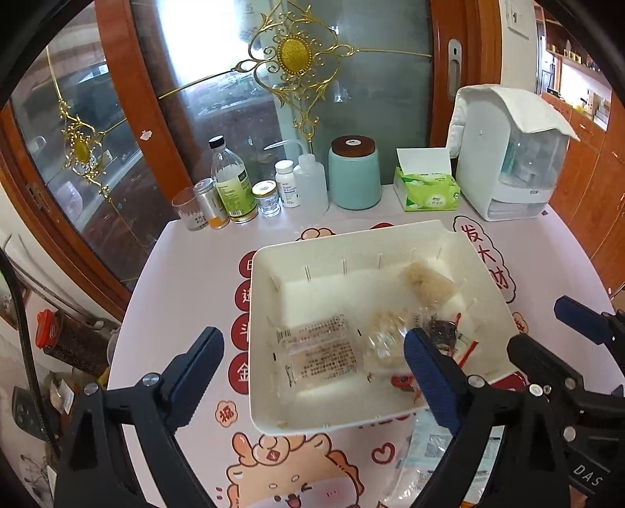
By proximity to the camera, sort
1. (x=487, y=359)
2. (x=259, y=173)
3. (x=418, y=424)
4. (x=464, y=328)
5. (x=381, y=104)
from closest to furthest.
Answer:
(x=418, y=424) → (x=487, y=359) → (x=464, y=328) → (x=381, y=104) → (x=259, y=173)

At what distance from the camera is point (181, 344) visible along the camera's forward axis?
1.148 ft

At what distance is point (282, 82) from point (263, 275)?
38.0 cm

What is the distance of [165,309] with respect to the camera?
0.399 metres

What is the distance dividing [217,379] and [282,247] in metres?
0.218

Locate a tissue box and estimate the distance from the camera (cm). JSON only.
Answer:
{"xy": [428, 192], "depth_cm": 42.9}

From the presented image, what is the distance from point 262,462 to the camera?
0.226m

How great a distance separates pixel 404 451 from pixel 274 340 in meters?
0.233

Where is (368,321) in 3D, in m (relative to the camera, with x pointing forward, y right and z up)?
(0.336, 0.084, -0.082)

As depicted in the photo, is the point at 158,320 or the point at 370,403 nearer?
the point at 370,403

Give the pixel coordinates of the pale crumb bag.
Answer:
[385,336]

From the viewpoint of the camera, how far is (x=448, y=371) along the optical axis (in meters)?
0.073

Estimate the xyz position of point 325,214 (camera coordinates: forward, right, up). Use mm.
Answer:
(499, 31, 106)

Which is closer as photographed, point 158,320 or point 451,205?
point 158,320

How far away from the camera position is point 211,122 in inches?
16.80

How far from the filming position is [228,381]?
30.4 cm

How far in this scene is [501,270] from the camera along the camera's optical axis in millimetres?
349

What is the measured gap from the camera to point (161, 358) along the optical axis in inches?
13.18

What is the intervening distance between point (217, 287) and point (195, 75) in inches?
17.39
